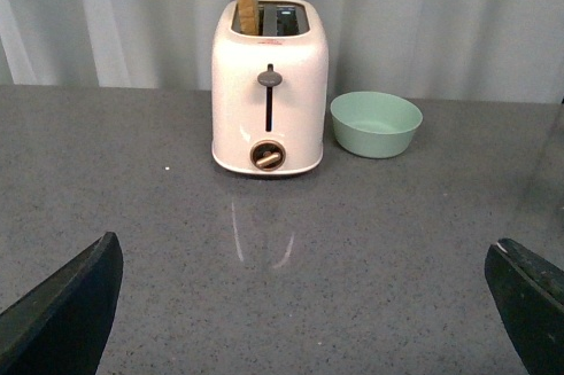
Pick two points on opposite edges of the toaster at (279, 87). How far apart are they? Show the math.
Real span: about 12.2 cm
Edge pixels: (211, 87), (325, 87)
Apparent span = 325 - 211 = 114 px
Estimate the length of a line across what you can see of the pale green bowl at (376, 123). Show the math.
Real span: about 11.5 cm
Edge pixels: (333, 125), (419, 125)
Apparent span = 419 - 333 = 86 px
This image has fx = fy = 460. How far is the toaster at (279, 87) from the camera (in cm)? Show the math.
Distance = focal length * real span / apparent span = 460 * 12.2 / 114 = 49.2 cm
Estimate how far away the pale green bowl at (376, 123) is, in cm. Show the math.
Distance = focal length * real span / apparent span = 460 * 11.5 / 86 = 61.5 cm
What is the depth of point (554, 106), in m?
0.751
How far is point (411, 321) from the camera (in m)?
0.377
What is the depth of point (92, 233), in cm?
46.6
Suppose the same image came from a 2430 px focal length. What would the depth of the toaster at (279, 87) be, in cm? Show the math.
Distance = focal length * real span / apparent span = 2430 * 12.2 / 114 = 260.1 cm
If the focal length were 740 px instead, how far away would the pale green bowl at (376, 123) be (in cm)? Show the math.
Distance = focal length * real span / apparent span = 740 * 11.5 / 86 = 99.0 cm
